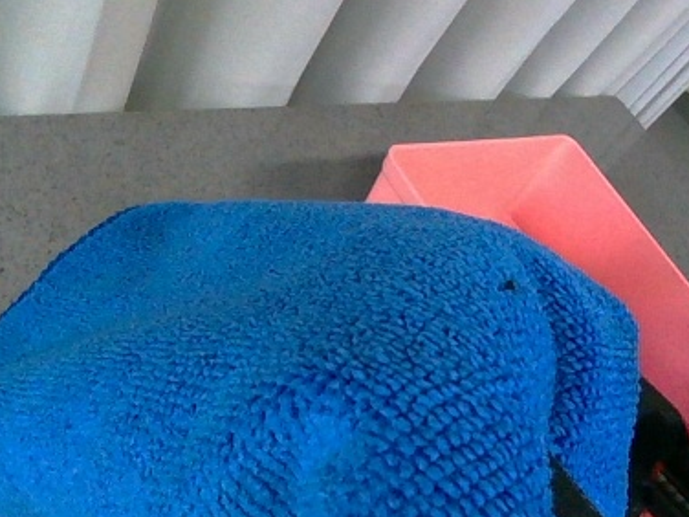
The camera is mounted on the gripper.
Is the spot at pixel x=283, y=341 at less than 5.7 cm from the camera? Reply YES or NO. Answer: NO
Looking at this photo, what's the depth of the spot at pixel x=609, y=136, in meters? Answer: 1.03
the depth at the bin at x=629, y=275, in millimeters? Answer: 655
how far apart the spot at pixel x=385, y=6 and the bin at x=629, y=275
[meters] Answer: 0.33
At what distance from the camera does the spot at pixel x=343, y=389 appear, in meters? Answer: 0.08
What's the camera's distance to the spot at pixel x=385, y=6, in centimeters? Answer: 68
